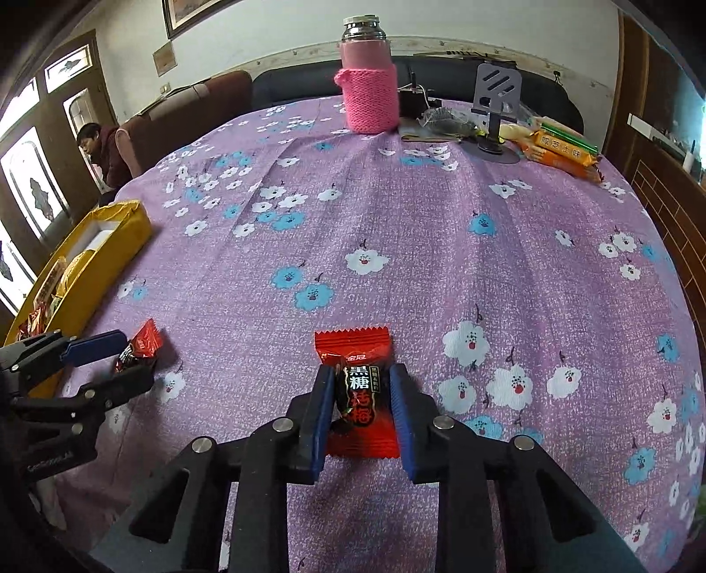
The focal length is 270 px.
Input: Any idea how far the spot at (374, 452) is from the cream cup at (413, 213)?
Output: I don't see a cream cup.
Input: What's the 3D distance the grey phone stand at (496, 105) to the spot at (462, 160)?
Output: 114 millimeters.
